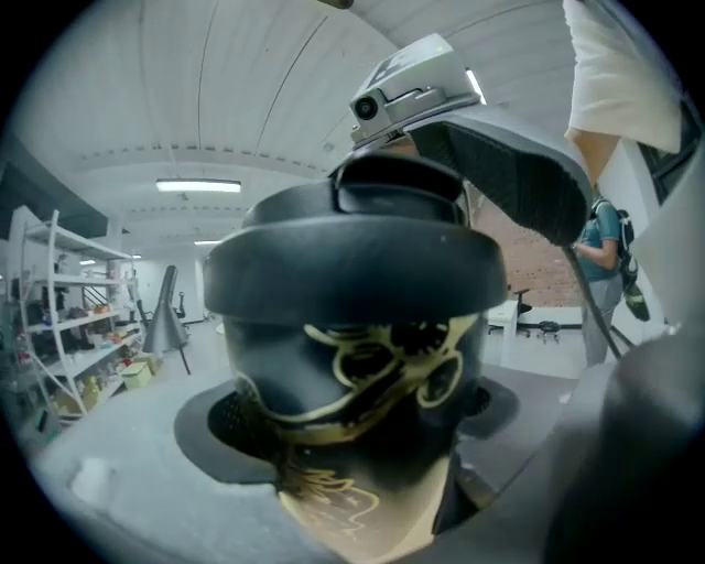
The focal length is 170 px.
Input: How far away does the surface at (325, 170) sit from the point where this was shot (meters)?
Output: Around 2.226 meters
